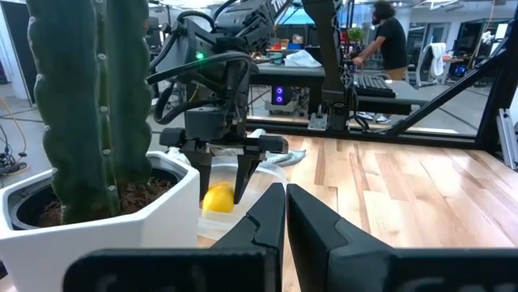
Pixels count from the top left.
The yellow lemon less wide than 6 cm? Answer yes or no. yes
